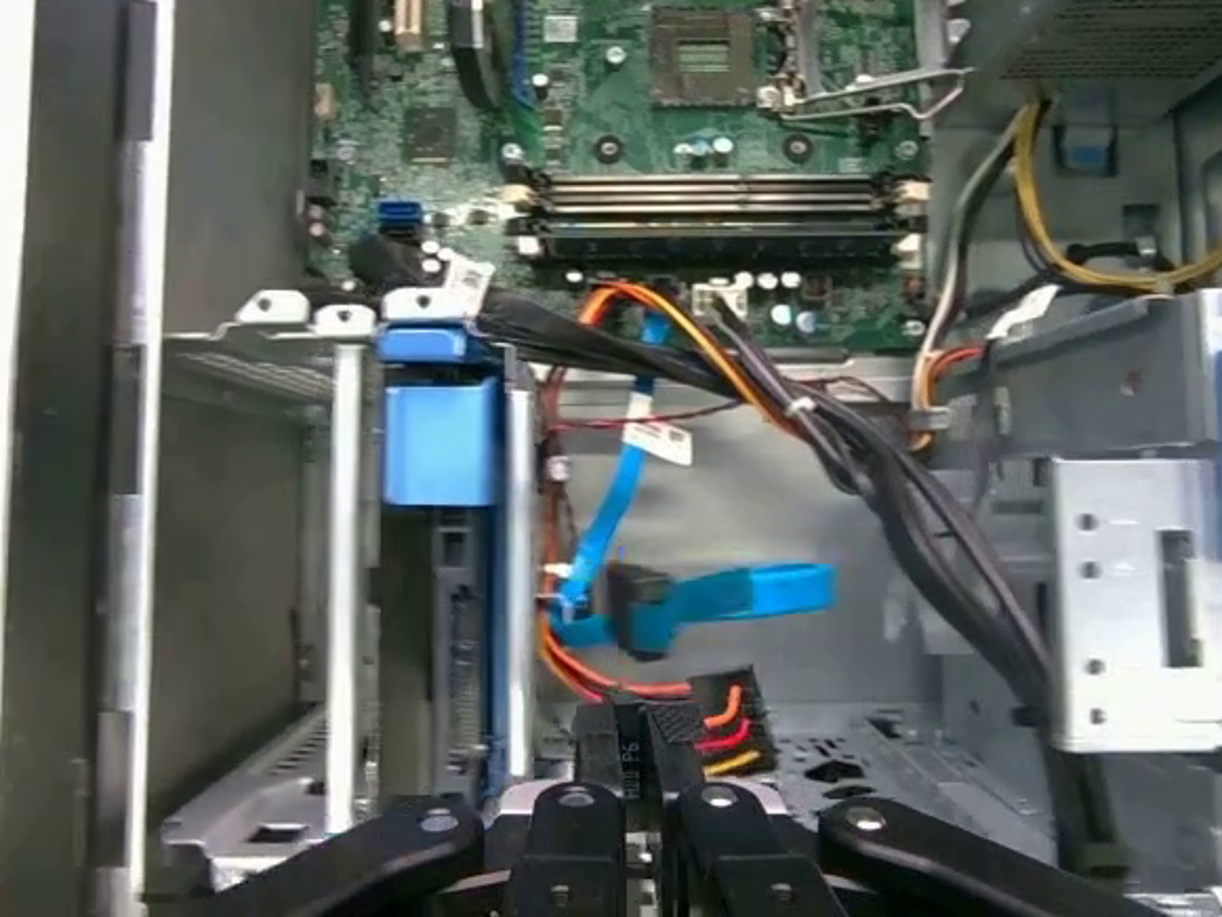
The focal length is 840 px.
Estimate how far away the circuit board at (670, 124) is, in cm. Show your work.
True size: about 24.1 cm
Opposite edges: (314, 115), (919, 131)
Apparent size = sqrt((919 - 314)^2 + (131 - 115)^2) = 605 px
Depth = focal length * true size / apparent size = 840 * 24.1 / 605 = 33.5 cm
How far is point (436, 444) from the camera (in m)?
0.18
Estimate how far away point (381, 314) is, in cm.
19.1
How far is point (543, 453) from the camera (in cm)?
26.1
